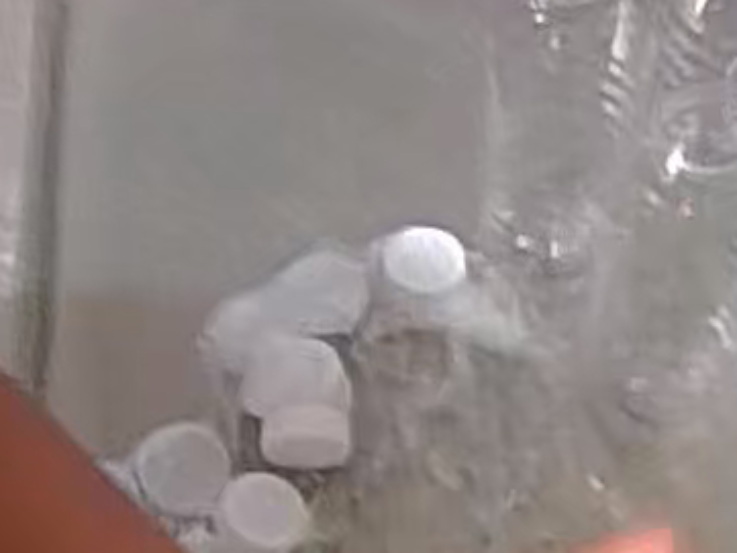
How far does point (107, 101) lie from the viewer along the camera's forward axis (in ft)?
2.17

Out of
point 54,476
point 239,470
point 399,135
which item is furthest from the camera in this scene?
point 399,135

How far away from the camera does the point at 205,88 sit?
2.157ft

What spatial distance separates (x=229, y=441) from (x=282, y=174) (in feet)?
0.40

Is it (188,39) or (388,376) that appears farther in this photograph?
(188,39)

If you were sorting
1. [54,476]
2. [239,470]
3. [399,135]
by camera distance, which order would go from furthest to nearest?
[399,135]
[239,470]
[54,476]

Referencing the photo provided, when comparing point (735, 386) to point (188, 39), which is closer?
point (735, 386)

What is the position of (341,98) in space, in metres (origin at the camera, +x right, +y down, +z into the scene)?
(-0.011, -0.072, 0.640)

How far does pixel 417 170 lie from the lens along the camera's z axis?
24.25 inches

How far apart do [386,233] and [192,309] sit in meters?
0.08

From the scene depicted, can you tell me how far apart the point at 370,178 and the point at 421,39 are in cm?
6.7

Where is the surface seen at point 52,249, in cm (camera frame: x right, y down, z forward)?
(-12.9, -1.1, 63.5)

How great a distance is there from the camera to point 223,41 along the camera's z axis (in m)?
0.66

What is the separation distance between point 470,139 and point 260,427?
14.1cm

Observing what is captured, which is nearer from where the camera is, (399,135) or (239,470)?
(239,470)

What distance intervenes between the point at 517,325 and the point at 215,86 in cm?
16.5

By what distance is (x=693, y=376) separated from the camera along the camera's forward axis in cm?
58.1

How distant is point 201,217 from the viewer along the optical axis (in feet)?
2.08

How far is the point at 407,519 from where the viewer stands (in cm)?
55.5

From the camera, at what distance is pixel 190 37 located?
668 mm

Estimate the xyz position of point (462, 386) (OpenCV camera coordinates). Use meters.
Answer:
(0.034, 0.041, 0.584)

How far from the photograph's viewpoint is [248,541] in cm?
53.8

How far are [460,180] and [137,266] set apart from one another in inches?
5.18
